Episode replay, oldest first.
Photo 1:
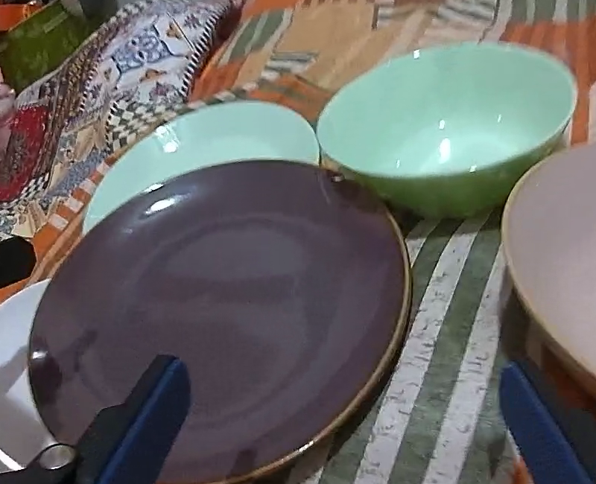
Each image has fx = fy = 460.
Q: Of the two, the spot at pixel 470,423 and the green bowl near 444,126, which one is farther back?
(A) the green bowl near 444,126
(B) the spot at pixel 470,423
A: A
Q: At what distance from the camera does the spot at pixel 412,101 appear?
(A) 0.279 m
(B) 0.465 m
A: A
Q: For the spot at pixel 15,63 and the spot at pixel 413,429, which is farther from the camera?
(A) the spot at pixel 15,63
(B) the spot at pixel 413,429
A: A
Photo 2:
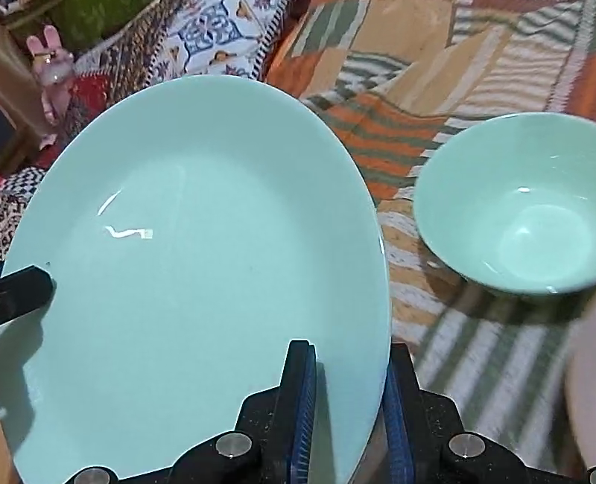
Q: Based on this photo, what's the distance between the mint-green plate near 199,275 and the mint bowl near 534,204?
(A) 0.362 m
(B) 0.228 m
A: B
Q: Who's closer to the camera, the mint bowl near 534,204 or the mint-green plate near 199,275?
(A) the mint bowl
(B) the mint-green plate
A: B
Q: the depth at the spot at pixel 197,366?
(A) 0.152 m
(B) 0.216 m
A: A
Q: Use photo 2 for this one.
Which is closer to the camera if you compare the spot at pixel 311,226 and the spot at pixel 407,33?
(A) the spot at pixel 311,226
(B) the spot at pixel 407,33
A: A
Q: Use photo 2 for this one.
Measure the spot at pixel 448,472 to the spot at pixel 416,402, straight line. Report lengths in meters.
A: 0.021 m
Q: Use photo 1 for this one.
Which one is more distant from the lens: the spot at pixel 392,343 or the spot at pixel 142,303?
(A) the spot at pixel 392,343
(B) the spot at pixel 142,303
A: B
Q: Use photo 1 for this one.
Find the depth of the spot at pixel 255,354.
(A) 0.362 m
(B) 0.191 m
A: B
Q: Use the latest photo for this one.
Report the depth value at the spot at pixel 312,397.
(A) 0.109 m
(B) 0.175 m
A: A
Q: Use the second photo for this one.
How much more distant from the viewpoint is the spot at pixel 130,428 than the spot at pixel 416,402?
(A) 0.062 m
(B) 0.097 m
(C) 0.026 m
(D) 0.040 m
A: A
